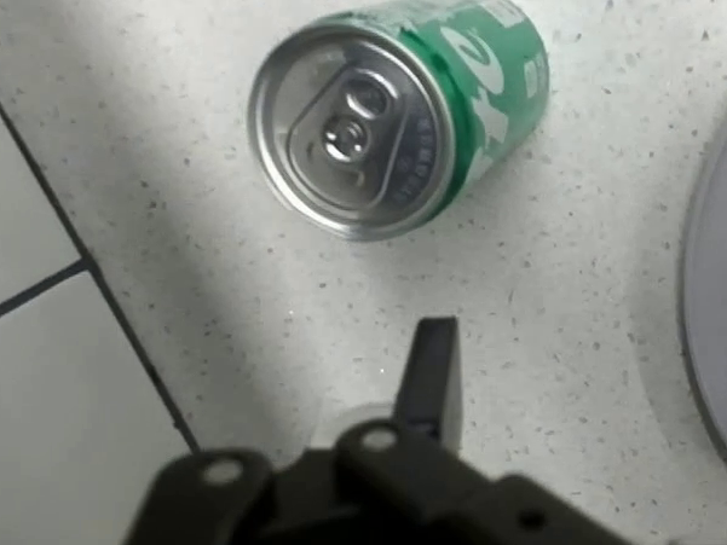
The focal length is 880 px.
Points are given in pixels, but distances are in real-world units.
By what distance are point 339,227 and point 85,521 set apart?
0.206 m

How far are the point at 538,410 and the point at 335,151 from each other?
0.173 metres

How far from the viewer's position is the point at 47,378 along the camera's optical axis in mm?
379

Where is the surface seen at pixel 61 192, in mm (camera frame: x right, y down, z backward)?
(-124, -34, -402)

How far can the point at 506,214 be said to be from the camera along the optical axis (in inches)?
12.70

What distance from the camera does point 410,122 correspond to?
0.694 ft

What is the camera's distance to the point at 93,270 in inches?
16.23

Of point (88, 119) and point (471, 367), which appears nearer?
point (471, 367)

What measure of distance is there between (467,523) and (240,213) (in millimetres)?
290

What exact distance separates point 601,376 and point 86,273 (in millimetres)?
224

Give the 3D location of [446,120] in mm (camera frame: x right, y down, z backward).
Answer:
(20, -36, -208)

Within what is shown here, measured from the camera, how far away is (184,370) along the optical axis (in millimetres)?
414

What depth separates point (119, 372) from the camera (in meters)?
0.408

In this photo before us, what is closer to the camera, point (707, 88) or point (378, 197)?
point (378, 197)

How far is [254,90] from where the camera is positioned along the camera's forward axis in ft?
0.738

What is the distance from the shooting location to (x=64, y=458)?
376 millimetres

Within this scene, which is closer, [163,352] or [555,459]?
[555,459]

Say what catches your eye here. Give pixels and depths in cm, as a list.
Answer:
- green can (404, 112): 21.1 cm
